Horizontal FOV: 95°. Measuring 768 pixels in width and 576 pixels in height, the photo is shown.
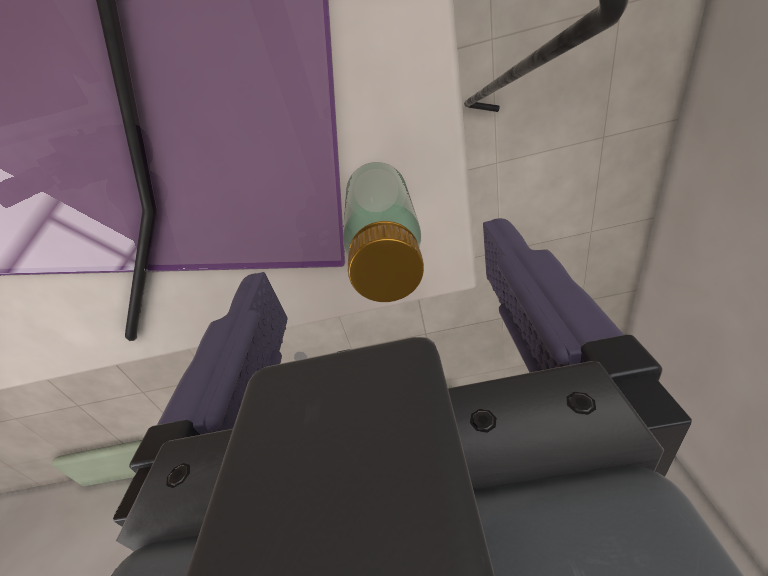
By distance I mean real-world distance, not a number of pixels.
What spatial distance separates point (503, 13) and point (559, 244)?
68.7 cm

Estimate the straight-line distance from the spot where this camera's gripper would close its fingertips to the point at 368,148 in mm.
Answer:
145

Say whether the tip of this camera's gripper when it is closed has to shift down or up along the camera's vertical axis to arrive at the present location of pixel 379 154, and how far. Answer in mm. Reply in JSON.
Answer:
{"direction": "up", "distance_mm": 94}

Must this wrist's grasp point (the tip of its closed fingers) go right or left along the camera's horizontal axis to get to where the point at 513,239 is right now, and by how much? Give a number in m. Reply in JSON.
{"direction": "right", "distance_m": 0.050}

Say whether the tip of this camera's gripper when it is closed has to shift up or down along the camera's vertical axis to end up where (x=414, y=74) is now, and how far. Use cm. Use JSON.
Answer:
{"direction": "up", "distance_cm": 13.8}

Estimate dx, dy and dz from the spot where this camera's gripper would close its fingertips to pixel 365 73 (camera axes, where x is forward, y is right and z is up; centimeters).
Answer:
(7.9, -1.0, 13.7)

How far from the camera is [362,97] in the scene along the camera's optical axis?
0.245 metres

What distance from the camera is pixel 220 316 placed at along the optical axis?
346mm

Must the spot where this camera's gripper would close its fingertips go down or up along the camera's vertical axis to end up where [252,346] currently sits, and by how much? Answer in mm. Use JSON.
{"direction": "down", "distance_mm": 28}

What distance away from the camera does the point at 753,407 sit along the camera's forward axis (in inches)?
36.90

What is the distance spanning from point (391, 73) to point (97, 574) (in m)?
2.100

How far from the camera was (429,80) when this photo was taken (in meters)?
0.241

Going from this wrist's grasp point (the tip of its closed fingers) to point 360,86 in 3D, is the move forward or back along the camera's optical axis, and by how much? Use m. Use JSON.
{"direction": "forward", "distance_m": 0.083}

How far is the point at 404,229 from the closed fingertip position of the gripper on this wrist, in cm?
4.4

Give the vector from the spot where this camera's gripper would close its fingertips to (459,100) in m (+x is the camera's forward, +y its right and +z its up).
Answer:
(0.092, 0.056, 0.126)

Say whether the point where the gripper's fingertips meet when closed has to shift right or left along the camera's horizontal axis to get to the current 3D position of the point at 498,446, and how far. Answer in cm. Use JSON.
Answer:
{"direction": "right", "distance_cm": 2.2}

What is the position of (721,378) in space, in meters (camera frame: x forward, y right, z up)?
(1.020, 0.974, -0.261)

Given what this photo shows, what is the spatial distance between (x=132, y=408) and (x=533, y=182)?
1812 millimetres

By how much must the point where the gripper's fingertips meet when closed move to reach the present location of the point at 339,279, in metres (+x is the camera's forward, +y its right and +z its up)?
(0.172, -0.039, 0.001)

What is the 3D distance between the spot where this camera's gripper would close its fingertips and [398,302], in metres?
0.194
